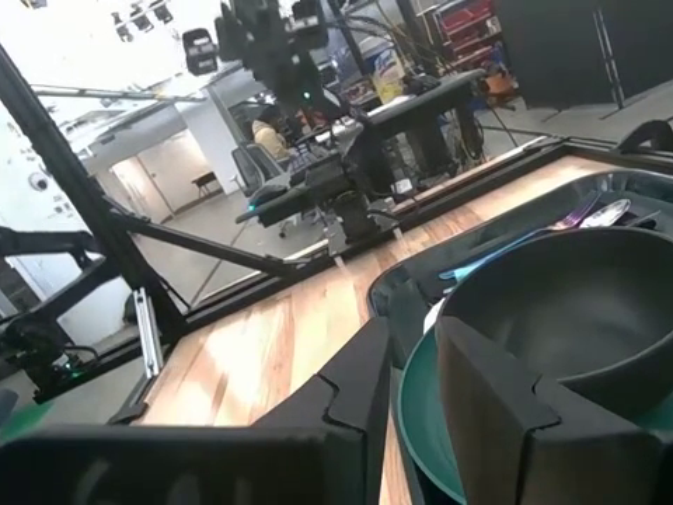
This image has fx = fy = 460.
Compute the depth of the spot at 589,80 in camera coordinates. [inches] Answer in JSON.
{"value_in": 140.5}
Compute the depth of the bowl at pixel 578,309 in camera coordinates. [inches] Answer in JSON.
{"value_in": 12.4}
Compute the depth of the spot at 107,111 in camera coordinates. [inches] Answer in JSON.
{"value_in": 165.1}
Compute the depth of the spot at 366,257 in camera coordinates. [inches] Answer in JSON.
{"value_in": 28.9}
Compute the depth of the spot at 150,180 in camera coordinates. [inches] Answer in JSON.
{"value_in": 173.3}
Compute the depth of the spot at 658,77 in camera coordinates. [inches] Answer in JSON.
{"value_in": 133.7}
